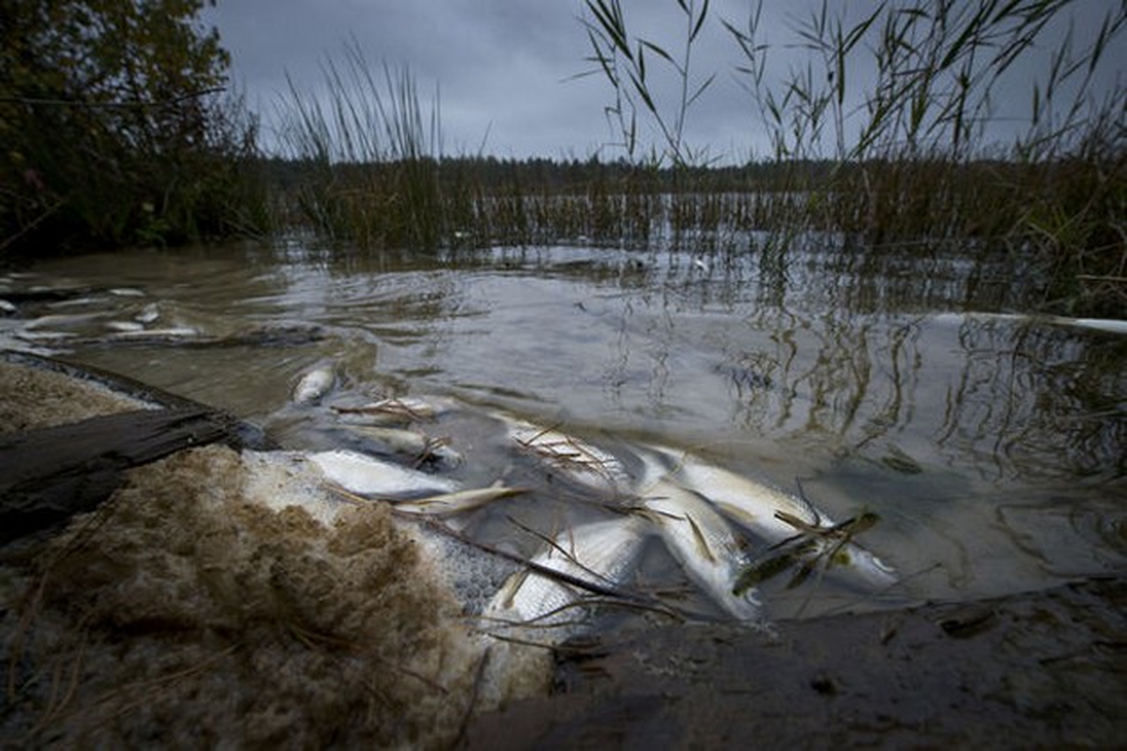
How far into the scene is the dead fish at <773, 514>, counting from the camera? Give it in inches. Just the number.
29.2

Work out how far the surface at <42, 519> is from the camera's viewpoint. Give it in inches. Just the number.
22.6

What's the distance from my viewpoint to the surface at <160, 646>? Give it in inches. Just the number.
19.1

